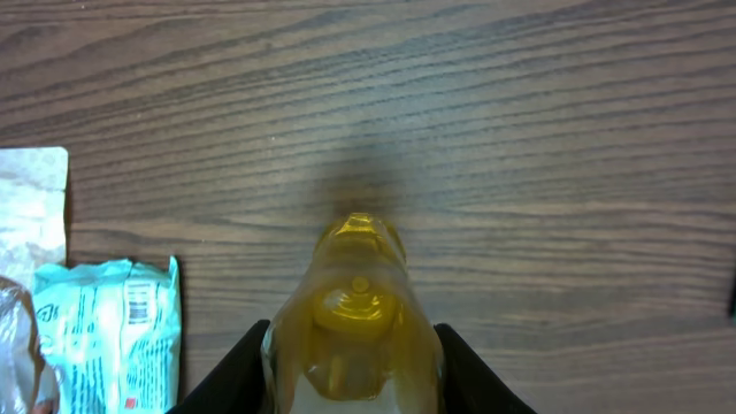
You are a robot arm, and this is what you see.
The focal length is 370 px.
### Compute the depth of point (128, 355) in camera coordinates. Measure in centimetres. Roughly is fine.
21cm

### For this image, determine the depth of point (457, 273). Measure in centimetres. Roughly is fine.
23cm

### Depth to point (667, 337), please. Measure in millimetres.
228mm

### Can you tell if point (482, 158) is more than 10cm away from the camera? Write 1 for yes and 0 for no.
1

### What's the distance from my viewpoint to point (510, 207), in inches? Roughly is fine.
9in

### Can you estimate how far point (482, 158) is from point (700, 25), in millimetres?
147mm

